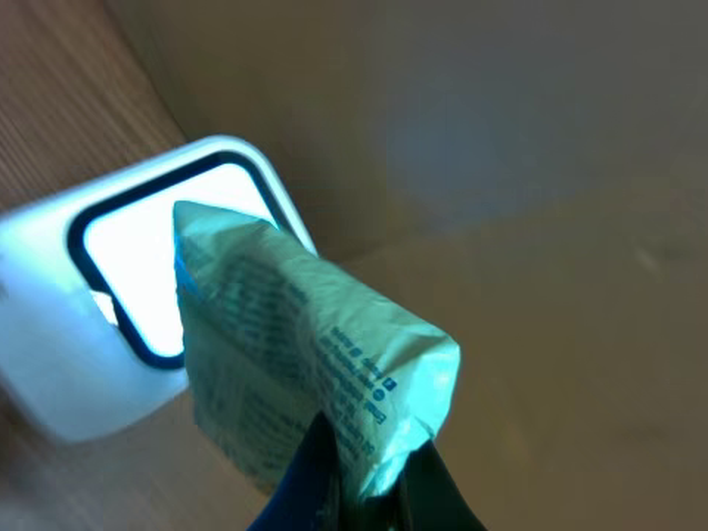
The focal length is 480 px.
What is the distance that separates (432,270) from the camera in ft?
0.868

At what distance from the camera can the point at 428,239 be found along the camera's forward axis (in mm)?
257

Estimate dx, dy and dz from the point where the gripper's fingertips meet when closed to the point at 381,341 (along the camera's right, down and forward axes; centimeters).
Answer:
(-0.1, -2.1, -1.2)

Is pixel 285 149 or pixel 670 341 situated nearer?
pixel 670 341

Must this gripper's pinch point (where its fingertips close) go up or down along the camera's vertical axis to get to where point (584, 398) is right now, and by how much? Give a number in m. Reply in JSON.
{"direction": "down", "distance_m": 0.037}

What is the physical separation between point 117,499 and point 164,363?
8.6 centimetres

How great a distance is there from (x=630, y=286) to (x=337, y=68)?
0.176m

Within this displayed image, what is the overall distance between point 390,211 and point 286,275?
0.171 meters

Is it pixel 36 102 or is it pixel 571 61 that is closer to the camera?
pixel 571 61

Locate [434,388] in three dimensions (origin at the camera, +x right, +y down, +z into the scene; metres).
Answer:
(0.014, 0.021, 0.080)

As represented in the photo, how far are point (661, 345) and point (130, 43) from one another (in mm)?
331

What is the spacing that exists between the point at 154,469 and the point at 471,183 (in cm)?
20.8

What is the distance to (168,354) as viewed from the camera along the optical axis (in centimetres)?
18.9

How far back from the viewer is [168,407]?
25.1cm

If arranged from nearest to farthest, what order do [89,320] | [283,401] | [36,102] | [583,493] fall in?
[283,401] → [89,320] → [36,102] → [583,493]

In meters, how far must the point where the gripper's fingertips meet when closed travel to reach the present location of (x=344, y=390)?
0.022

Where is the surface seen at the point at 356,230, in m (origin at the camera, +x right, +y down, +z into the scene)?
(0.002, -0.020, 0.281)

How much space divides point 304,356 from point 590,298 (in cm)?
17.8

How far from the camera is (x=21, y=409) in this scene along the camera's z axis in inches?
8.23

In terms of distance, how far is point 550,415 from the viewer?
265 mm

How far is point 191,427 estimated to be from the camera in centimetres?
25.6

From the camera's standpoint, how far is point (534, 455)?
0.933 feet

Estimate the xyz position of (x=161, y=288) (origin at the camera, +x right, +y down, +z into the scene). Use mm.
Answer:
(-75, 9, 192)

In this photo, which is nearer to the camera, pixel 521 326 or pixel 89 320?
pixel 89 320

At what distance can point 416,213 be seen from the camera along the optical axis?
0.831 feet

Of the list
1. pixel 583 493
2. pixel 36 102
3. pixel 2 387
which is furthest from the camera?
pixel 583 493

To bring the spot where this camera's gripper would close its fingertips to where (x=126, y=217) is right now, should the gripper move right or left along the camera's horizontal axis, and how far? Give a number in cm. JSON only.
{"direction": "left", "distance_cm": 9.2}
